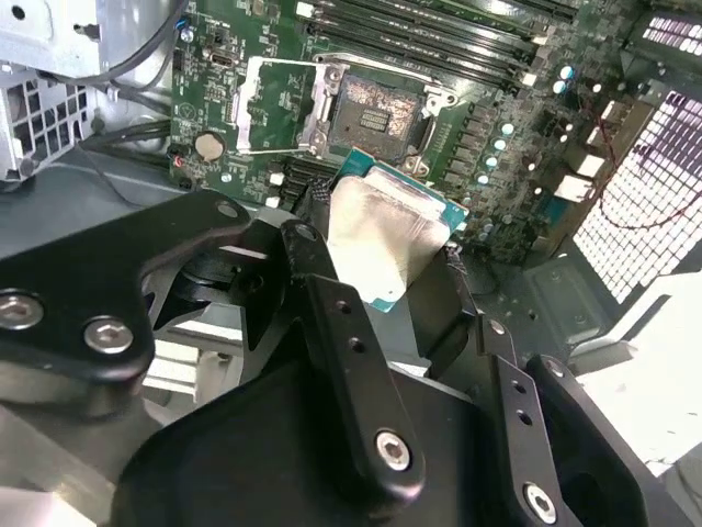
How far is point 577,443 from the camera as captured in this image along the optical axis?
0.095 metres

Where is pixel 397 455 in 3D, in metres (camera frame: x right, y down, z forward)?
(0.007, 0.028, 0.062)

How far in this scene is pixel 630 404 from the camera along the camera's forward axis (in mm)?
267

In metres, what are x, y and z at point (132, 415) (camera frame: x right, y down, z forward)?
(-0.031, 0.022, 0.062)

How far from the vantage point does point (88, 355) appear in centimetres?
5.7

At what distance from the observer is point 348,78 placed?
0.293 m

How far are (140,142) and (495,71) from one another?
10.58 inches

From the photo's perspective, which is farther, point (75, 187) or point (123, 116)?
point (123, 116)

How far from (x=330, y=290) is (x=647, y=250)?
241 millimetres

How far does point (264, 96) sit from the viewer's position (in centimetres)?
30.4

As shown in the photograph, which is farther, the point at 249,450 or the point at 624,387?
the point at 624,387

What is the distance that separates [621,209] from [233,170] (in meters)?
0.275

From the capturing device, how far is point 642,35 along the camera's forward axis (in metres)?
0.266

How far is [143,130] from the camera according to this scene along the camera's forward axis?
0.330 metres

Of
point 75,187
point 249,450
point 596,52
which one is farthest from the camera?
point 75,187

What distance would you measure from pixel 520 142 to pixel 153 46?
0.251 meters

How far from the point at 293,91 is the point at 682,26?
22.9cm

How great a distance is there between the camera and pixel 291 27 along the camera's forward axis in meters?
0.279

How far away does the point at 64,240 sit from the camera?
71mm

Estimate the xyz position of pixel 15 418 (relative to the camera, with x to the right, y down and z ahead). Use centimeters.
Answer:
(-4.2, 2.0, 5.5)

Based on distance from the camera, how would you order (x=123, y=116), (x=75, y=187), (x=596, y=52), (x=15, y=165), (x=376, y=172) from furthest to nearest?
1. (x=123, y=116)
2. (x=75, y=187)
3. (x=596, y=52)
4. (x=15, y=165)
5. (x=376, y=172)

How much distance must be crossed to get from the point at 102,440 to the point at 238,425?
0.058 feet
